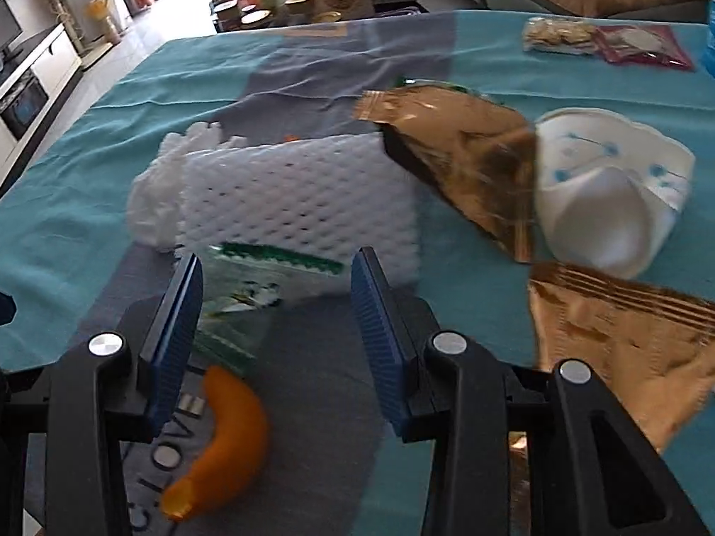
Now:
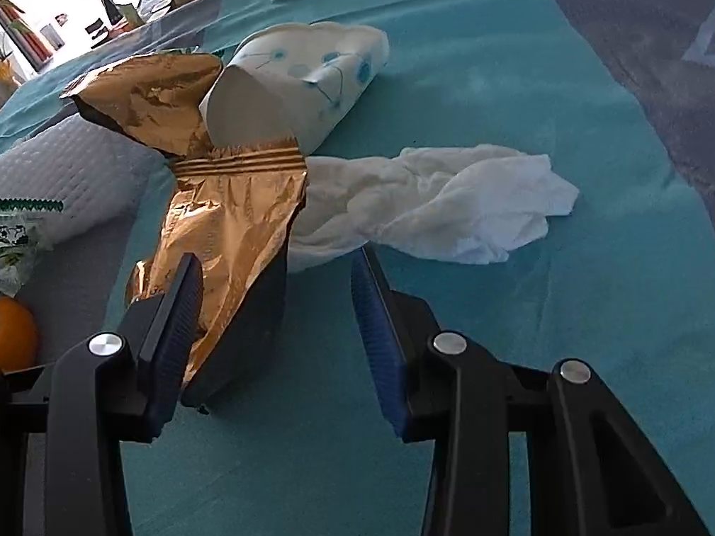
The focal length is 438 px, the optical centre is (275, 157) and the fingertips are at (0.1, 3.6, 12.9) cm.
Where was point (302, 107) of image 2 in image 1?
[660, 231]
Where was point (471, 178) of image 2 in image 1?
out of view
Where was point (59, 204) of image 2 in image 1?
[334, 265]
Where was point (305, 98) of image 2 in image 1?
[659, 219]
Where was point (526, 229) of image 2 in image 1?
out of view
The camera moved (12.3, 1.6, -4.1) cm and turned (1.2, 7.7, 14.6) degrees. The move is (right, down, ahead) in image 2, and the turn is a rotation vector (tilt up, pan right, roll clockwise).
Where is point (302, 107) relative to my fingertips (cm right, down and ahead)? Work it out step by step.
In image 1: (660, 231)
Lens distortion: too large to triangulate
Depth ≈ 18.1 cm
Right of the camera = (x - centre x) · depth / focal length = (302 - 275) · 18.1 / 438 = 1.1 cm
Down from the camera = (y - centre y) · depth / focal length = (107 - 157) · 18.1 / 438 = -2.1 cm
Offset = (right, down, depth) - fingertips = (1.1, -2.1, 18.1) - (0.1, 3.6, 12.9) = (1.0, -5.7, 5.2) cm
Between the fingers? no
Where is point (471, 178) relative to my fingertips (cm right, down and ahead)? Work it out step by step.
In image 1: out of view, so can't triangulate
Depth ≈ 12.0 cm
Right of the camera ≈ 5.8 cm
Down from the camera ≈ 0.6 cm
Offset = (right, down, depth) - fingertips = (5.8, 0.6, 12.0) - (0.1, 3.6, 12.9) = (5.7, -3.0, -0.9) cm
Between the fingers? no
